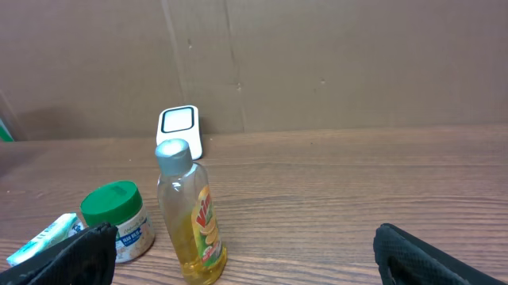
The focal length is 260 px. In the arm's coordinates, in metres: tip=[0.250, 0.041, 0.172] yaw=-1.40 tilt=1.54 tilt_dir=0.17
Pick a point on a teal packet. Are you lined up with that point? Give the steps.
Teal packet: at (66, 226)
Spot straight below the gripper: below the image
Error right in the image ≈ -0.235 m
Error up in the image ≈ 0.153 m
Image right, in the arm's axes = (cos(yaw), sin(yaw)) = (cos(-1.40), sin(-1.40)) = (0.170, -0.985)
Image up, in the arm's axes = (-sin(yaw), cos(yaw)) = (0.985, 0.170)
Move = error right × image right + error up × image up = -0.235 × (0.170, -0.985) + 0.153 × (0.985, 0.170) = (0.111, 0.257) m
New position = tip + move = (0.250, 0.041) + (0.111, 0.257) = (0.361, 0.298) m
Distance to move = √(0.111² + 0.257²) = 0.280 m
Lined up (within 0.02 m)? 0.280 ≥ 0.02, so no
